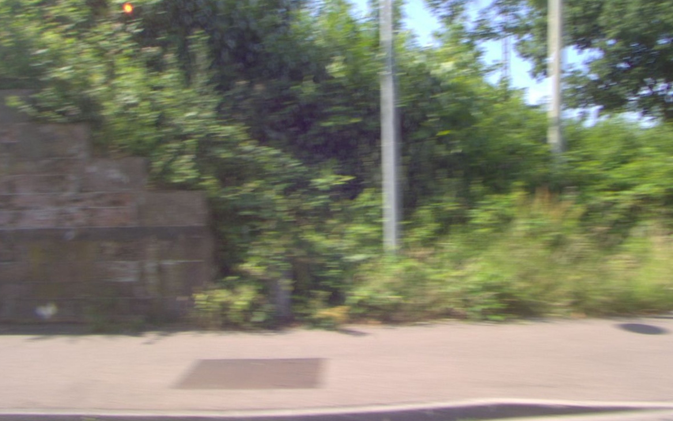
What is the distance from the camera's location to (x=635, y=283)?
27.1 ft

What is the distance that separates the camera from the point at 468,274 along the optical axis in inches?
296

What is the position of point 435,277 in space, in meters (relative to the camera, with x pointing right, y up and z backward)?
(1.31, -0.85, -7.50)

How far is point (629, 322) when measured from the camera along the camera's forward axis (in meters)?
7.37

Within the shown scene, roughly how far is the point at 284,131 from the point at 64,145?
3.84m

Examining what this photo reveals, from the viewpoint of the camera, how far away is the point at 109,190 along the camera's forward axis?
7.27 m

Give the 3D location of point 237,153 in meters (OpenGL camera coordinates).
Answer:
(-1.50, 0.82, -8.56)

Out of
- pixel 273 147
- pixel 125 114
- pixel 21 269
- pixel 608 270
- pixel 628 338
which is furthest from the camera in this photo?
pixel 273 147

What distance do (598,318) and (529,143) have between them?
4.61 meters

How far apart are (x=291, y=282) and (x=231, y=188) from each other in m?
1.40

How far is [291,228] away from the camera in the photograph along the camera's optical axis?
7580 mm

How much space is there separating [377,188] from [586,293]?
3435mm

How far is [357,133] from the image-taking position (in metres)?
10.0

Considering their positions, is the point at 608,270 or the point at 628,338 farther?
the point at 608,270

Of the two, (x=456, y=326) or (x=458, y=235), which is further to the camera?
(x=458, y=235)

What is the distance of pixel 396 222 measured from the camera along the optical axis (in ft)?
26.2

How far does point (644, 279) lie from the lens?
831cm

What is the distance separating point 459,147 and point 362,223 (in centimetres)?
240

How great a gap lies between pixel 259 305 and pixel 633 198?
7570 mm

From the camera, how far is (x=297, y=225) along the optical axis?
862 cm

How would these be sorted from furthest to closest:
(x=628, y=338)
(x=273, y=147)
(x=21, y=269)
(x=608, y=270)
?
(x=273, y=147) → (x=608, y=270) → (x=21, y=269) → (x=628, y=338)

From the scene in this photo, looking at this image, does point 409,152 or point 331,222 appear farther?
point 409,152

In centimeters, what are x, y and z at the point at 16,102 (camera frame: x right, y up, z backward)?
(-401, 129, -707)
